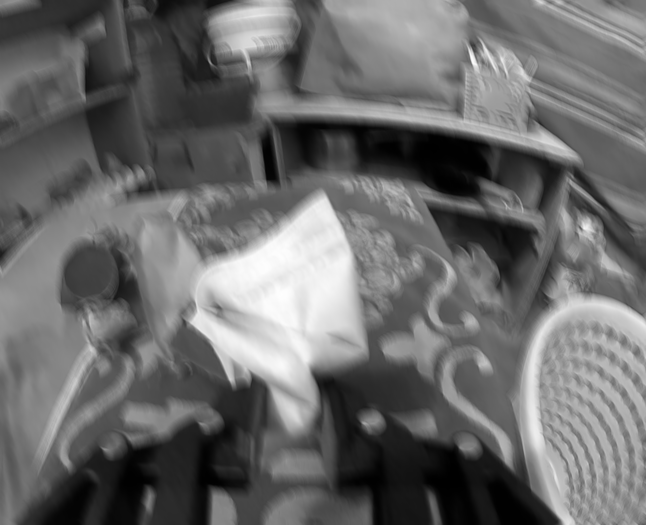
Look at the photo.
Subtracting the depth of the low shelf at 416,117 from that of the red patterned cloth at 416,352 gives -425mm.
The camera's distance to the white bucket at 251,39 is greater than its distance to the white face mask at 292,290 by 650mm.
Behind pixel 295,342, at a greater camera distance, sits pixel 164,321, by 125mm.
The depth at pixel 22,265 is 347mm.
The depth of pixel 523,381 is 175mm.
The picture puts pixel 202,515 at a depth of 43mm.
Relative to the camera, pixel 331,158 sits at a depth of 859mm.
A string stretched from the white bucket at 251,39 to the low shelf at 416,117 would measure 548mm.
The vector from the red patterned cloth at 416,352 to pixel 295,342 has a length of 144mm.
